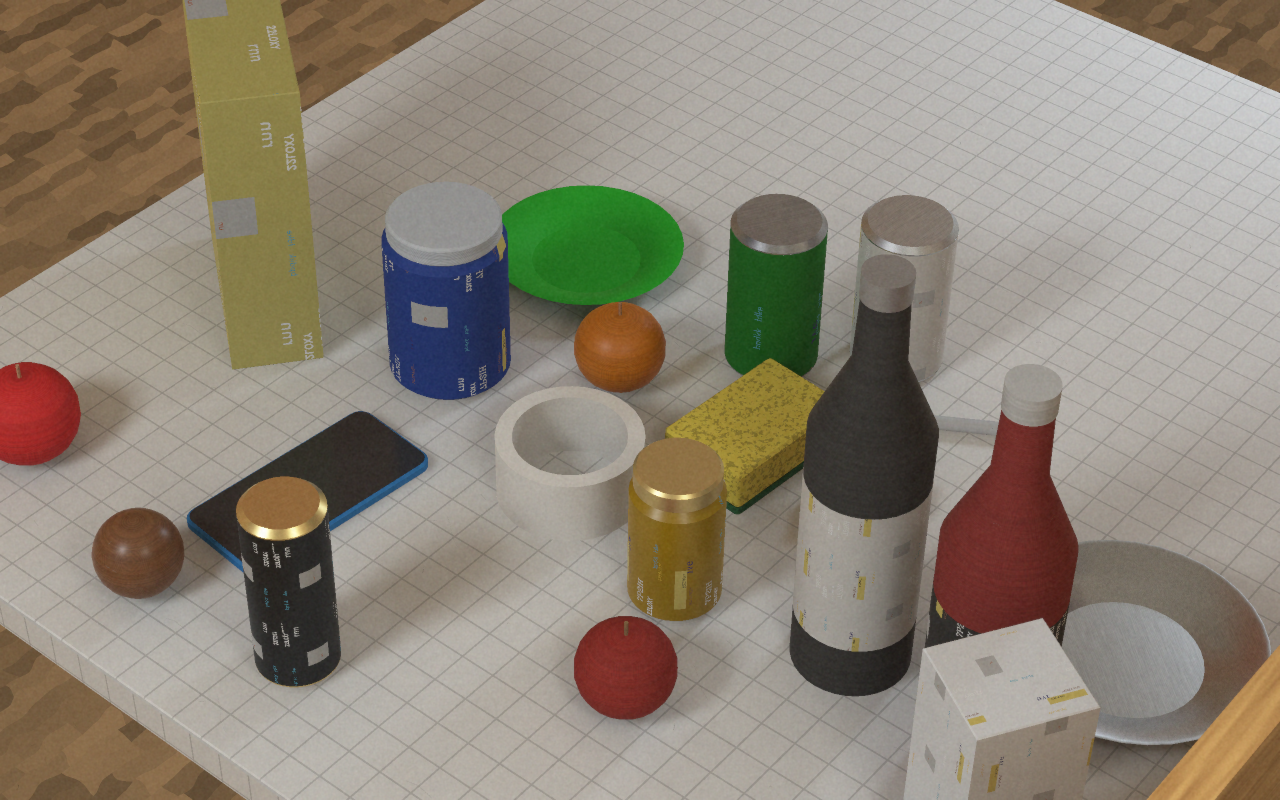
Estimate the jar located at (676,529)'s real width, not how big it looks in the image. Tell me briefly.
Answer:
Maybe 0.2 ft.
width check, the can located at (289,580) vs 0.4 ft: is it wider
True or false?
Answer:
False.
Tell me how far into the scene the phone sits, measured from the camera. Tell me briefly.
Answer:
Depth: 5.5 ft.
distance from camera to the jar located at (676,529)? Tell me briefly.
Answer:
5.0 ft, roughly.
